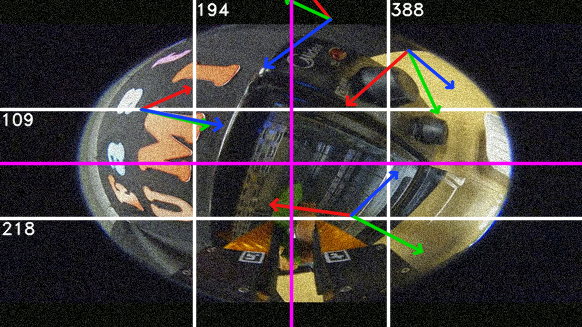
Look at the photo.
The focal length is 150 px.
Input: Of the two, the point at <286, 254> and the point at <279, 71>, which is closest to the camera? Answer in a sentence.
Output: Checking the point at <286, 254> against the point at <279, 71>, the one with less depth is the point at <279, 71>.
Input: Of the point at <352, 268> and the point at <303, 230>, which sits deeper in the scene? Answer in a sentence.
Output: For the point at <352, 268> versus the point at <303, 230>, the deeper object is the point at <303, 230>.
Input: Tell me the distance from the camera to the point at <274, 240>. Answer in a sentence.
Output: As far as I can tell, the point at <274, 240> is 9.5 cm from the camera.
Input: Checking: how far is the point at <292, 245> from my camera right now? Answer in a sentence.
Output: The distance from the camera to the point at <292, 245> is 10.9 cm.
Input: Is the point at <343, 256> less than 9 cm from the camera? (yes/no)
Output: yes
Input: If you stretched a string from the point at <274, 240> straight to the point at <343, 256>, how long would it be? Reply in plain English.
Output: Straight-line distance, the point at <274, 240> to the point at <343, 256>: 5.3 cm.
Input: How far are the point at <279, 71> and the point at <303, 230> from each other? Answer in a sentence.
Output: Between the point at <279, 71> and the point at <303, 230>, the distance is 12.7 cm.
